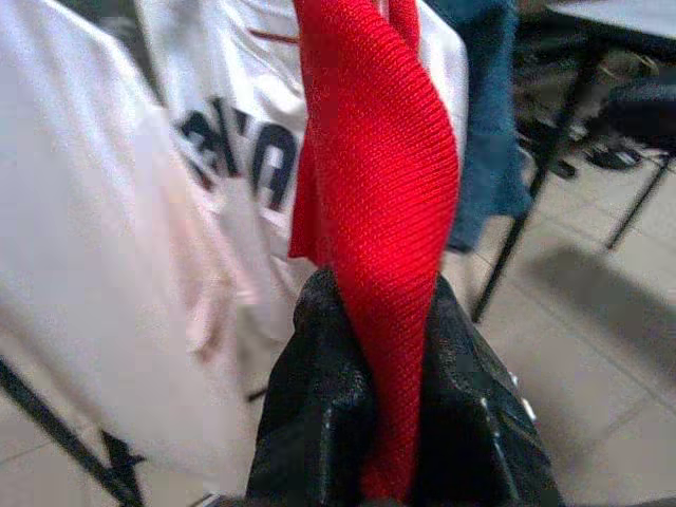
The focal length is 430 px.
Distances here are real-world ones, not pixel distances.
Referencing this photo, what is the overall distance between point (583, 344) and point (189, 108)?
0.982 metres

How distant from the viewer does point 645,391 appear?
2.982 feet

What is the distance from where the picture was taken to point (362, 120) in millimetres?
61

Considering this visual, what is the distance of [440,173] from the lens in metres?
0.061

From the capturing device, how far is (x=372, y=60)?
6.0cm

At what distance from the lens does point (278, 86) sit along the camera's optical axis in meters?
0.396

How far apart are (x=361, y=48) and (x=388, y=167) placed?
0.70 inches

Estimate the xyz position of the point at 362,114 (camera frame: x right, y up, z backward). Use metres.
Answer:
(0.003, 0.020, -0.061)

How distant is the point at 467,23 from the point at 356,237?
425 mm

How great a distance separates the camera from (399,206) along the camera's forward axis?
0.059 metres

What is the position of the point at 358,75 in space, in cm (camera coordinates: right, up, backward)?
(0.3, 2.6, -6.2)

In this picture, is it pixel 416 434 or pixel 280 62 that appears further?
pixel 280 62

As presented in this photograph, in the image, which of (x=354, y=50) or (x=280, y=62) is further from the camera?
(x=280, y=62)

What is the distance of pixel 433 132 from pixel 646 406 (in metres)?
1.087

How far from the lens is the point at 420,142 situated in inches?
2.36

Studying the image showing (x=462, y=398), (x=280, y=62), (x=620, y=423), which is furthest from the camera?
(x=620, y=423)

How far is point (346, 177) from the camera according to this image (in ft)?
0.203

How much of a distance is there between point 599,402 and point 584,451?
116mm

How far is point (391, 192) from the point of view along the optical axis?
59mm

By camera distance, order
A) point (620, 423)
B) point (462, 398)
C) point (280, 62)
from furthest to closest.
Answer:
point (620, 423) → point (280, 62) → point (462, 398)

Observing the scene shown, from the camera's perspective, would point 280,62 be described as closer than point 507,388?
No

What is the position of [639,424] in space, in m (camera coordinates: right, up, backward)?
(0.603, -0.344, -0.861)

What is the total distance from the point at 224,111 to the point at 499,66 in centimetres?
26.9
